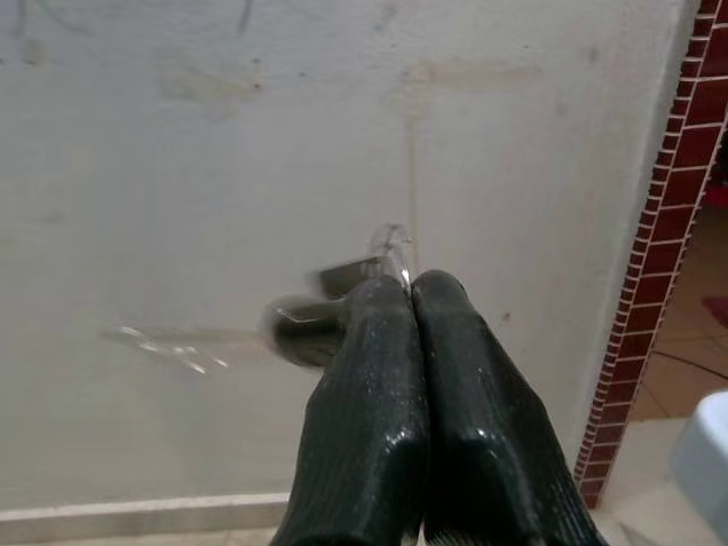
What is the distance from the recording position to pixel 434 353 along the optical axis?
0.228 ft

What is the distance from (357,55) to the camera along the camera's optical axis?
0.516 metres

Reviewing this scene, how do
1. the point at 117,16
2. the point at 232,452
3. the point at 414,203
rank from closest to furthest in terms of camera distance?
the point at 117,16
the point at 414,203
the point at 232,452

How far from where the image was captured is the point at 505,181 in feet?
1.969

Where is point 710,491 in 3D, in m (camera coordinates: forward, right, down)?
(0.233, 0.172, 0.108)

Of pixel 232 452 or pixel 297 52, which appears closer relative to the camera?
pixel 297 52

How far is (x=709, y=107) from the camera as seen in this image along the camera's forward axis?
21.03 inches

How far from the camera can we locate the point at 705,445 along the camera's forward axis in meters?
0.233

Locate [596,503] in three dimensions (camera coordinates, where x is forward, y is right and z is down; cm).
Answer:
(92.4, 46.1, 45.5)

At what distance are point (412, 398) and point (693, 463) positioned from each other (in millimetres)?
263

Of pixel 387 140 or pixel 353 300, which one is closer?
pixel 353 300

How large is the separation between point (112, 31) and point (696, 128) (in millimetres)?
667

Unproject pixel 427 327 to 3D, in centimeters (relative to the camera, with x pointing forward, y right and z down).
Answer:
(7.5, 1.0, 0.9)

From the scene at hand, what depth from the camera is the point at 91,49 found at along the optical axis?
1.640 feet

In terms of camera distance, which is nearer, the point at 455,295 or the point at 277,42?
the point at 455,295

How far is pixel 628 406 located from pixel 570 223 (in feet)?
1.232

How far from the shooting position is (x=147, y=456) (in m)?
0.811

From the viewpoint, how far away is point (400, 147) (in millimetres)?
571

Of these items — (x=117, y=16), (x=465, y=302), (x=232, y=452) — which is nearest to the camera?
(x=465, y=302)

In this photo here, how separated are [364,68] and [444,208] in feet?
0.664

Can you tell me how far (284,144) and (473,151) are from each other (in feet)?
0.764

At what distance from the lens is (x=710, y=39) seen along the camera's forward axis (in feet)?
1.646

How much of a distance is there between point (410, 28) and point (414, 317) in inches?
19.94
